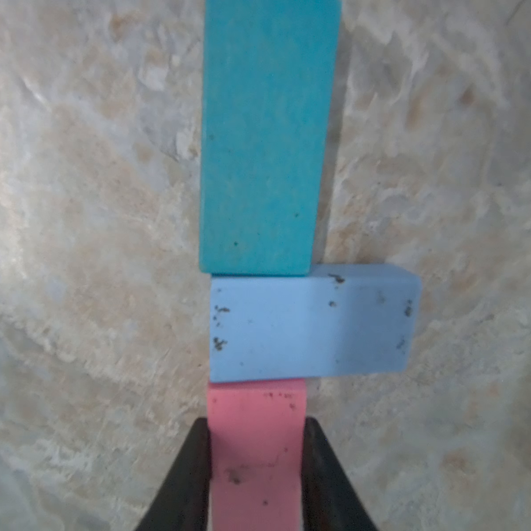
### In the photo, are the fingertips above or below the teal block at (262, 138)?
below

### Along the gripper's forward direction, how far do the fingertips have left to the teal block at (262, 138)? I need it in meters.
approx. 0.012m

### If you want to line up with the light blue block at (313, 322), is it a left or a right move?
right

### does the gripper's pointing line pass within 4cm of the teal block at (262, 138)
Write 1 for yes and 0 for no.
0

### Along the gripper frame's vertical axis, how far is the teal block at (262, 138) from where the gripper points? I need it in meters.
up 0.082m

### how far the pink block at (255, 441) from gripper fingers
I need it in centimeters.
approx. 0.7cm

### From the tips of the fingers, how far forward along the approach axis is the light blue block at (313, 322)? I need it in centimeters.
approx. 0.6cm

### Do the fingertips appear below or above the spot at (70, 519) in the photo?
above

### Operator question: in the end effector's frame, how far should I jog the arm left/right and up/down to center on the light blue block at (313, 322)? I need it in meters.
right 0.015m, up 0.037m

